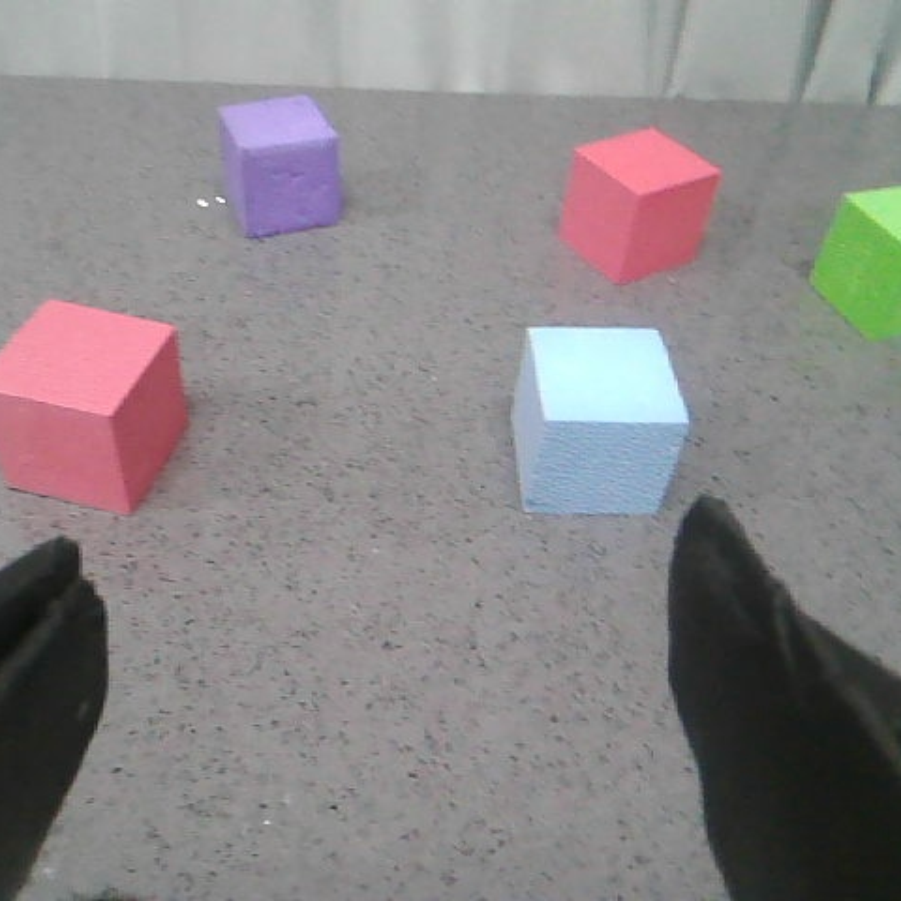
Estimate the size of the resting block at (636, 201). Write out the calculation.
True size ≈ 9.5 cm
Edges: (613, 281), (657, 130)
Apparent size = √((657 − 613)² + (281 − 130)²) = 157 px
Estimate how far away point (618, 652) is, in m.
0.360
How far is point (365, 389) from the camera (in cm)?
46.7
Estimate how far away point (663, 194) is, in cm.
50.7
